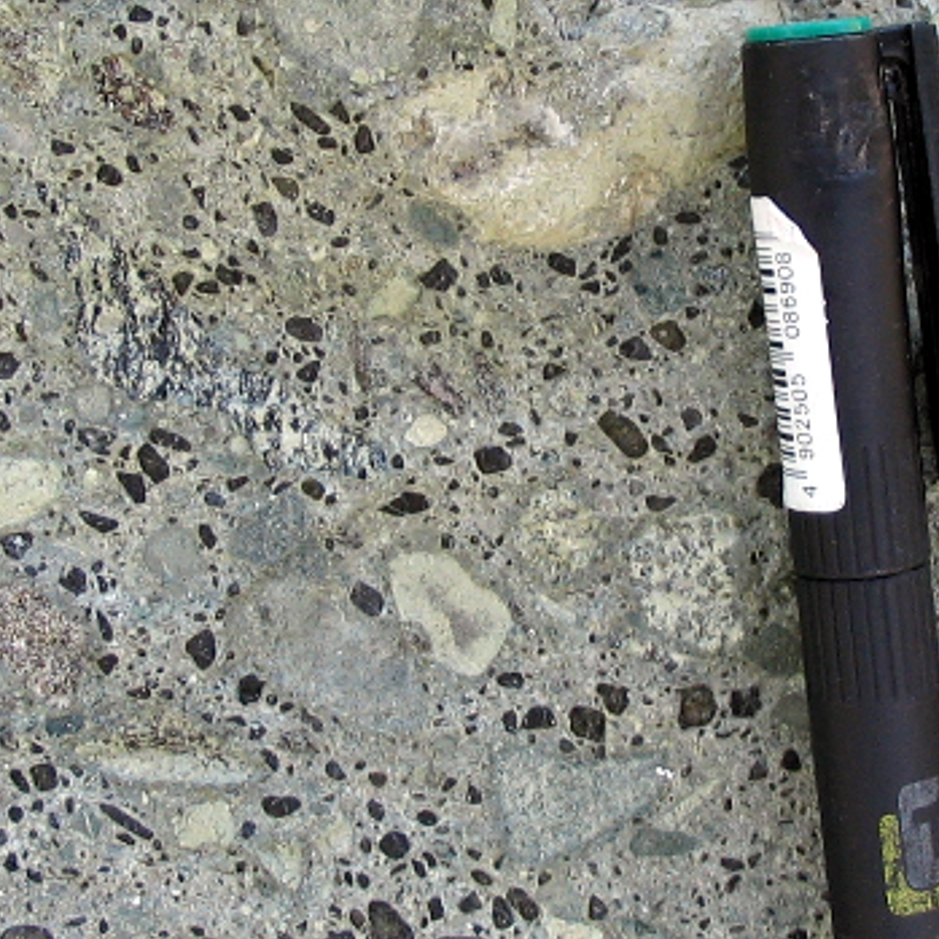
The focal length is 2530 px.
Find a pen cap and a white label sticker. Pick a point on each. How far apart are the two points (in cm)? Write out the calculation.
Pen cap: pixel (854, 248), depth ≈ 20.0 cm
White label sticker: pixel (800, 364), depth ≈ 20.2 cm
Offset across the image ≈ 1.0 cm
Depth offset = 20.2 - 20.0 = 0.2 cm
Total distance = √(offset across the image² + depth offset²) = √(1.0² + 0.2²) = 1.0 cm
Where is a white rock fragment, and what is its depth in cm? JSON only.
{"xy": [585, 127], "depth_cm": 20.9}
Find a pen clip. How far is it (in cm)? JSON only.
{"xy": [934, 259], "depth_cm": 20.5}
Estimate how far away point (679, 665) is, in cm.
21.6
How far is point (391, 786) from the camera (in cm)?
21.5
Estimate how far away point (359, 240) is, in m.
0.211
